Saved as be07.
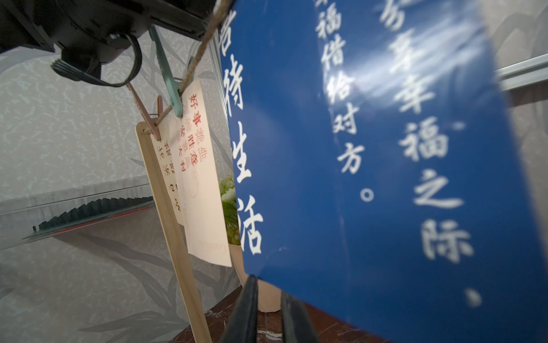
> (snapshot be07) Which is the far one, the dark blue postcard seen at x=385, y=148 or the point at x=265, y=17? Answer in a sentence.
The point at x=265, y=17 lies farther out.
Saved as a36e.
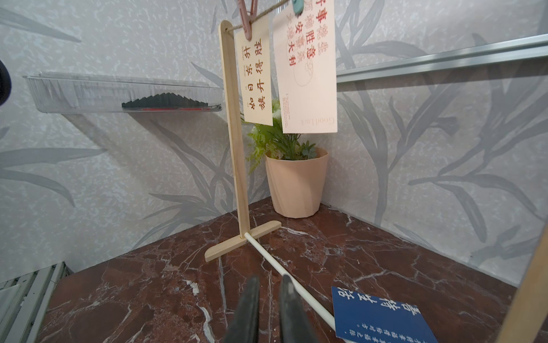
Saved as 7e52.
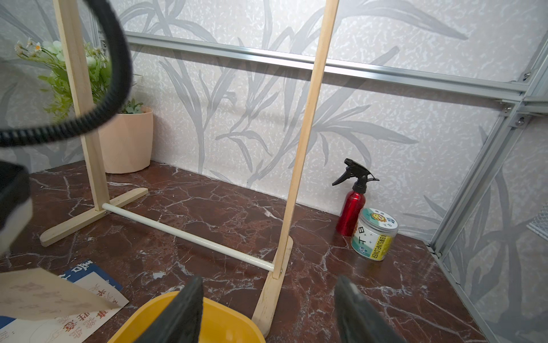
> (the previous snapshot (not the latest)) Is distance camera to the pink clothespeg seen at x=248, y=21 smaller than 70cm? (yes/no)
Yes
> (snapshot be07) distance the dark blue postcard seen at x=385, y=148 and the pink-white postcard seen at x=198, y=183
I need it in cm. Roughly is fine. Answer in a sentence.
That's roughly 16cm.
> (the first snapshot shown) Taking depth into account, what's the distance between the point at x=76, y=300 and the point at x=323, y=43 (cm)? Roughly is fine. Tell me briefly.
Approximately 65cm.
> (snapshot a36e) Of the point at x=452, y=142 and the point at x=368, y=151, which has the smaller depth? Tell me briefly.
The point at x=452, y=142, by the look of it.
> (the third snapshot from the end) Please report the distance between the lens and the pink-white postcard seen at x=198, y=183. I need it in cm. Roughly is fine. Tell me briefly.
18cm, roughly.
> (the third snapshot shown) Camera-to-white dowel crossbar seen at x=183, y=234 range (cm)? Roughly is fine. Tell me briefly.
Roughly 40cm.
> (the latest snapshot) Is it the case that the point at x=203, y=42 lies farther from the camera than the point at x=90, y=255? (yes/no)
Yes
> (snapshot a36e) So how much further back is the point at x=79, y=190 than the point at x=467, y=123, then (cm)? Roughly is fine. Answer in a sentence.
The point at x=79, y=190 is 8cm farther back.
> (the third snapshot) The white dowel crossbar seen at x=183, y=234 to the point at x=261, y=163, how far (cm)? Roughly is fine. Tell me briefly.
roughly 35cm
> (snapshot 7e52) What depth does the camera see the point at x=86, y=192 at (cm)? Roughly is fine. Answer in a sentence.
It's roughly 51cm from the lens.
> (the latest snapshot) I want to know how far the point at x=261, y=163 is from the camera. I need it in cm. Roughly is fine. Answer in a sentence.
The camera is 67cm from the point at x=261, y=163.
